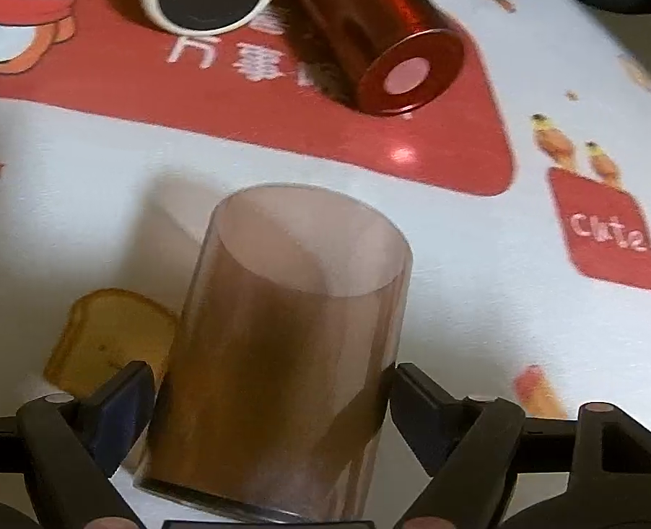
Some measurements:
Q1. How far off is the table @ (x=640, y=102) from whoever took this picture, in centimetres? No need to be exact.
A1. 40

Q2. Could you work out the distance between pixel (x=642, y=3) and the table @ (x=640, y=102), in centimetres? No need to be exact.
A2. 16

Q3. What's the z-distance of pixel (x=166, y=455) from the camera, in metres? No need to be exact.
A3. 0.11

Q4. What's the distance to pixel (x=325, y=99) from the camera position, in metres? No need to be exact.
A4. 0.25

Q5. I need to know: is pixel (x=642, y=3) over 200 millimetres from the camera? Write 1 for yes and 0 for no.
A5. 1

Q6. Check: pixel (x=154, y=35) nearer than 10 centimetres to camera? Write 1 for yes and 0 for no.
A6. 0

